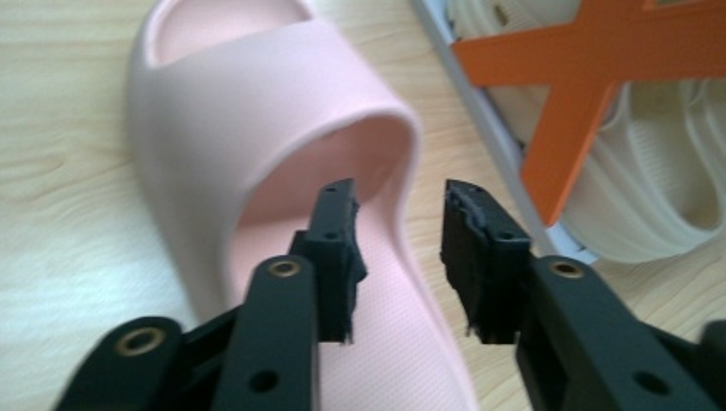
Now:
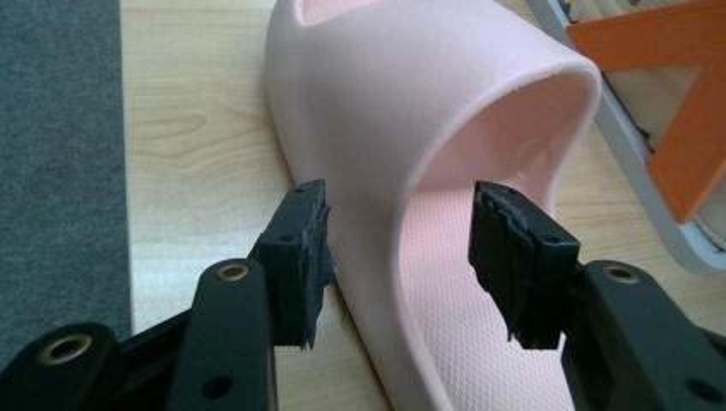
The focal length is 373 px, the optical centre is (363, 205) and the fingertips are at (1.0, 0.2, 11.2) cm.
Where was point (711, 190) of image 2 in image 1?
[567, 196]
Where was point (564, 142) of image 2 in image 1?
[403, 168]
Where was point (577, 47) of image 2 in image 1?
[459, 62]
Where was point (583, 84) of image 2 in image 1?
[399, 125]
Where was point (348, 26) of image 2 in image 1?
[193, 67]
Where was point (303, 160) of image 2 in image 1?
[155, 195]
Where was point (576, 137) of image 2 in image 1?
[411, 163]
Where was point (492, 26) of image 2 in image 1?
[319, 69]
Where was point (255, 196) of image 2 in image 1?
[118, 233]
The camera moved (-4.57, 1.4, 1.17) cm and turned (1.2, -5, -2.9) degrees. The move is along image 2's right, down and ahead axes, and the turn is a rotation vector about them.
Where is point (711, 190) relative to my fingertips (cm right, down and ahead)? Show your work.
In image 1: (567, 196)
Lens distortion: small
Without the rotation = (567, 196) rotated by (-1.2, 5, 2.9) degrees = (612, 215)
Disparity in x = 612 - 711 = -99 px
Pixels from centre = 612 - 363 = 249 px
Depth = (focal length × move right - pixels from centre × move ahead) / disparity = (373 × (-4.57) - 249 × 1.17) / (-99) = (-1704.61 - 291.33) / (-99) = -1995.94 / (-99) = 20.2 cm
Right of the camera ≈ 19.1 cm
Down from the camera ≈ -0.8 cm
From the fingertips = (right, down, depth) - fingertips = (19.1, -0.8, 20.2) - (1.0, 0.2, 11.2) = (18.1, -1.0, 9.0) cm
Between the fingers? no
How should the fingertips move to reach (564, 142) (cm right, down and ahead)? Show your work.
In image 1: (403, 168)
Lens distortion: small
Without the rotation = (403, 168) rotated by (-1.2, 5, 2.9) degrees = (438, 178)
Disparity in x = 438 - 564 = -126 px
Pixels from centre = 438 - 363 = 75 px
Depth = (focal length × move right - pixels from centre × move ahead) / disparity = (373 × (-4.57) - 75 × 1.17) / (-126) = (-1704.61 - 87.75) / (-126) = -1792.36 / (-126) = 14.2 cm
Right of the camera = (x - centre x) × depth / focal length = (564 - 363) × 14.2 / 373 = 7.7 cm
Down from the camera = (y - centre y) × depth / focal length = (142 - 205) × 14.2 / 373 = -2.4 cm
From the fingertips = (right, down, depth) - fingertips = (7.7, -2.4, 14.2) - (1.0, 0.2, 11.2) = (6.7, -2.6, 3.0) cm
Between the fingers? no
